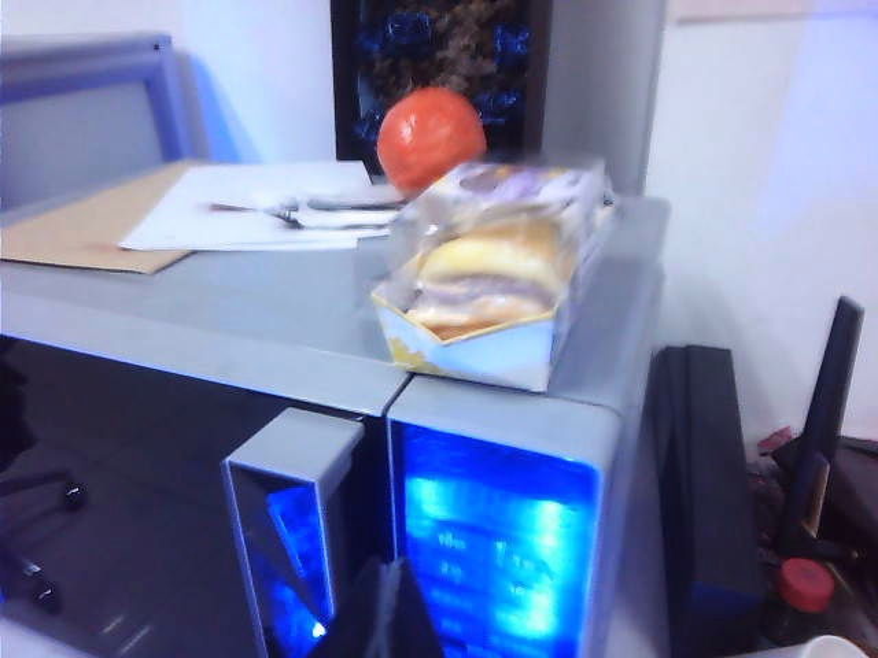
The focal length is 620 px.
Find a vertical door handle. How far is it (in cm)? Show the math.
Pixel: (295, 528)
Endpoints: (235, 526), (345, 540)
Span in the image = sqrt((345 - 235)^2 + (540 - 526)^2) = 111 px
Physical span: about 3.9 cm
Distance from the camera = focal length * physical span / span in the image = 620 * 3.9 / 111 = 21.8 cm
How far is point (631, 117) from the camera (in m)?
0.573
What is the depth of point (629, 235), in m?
0.387
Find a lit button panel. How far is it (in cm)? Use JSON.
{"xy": [497, 564], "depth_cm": 23.4}
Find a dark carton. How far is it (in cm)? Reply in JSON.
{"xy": [439, 67], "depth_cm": 65.3}
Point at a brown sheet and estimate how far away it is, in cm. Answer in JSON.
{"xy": [82, 226], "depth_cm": 39.6}
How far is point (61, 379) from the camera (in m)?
0.285
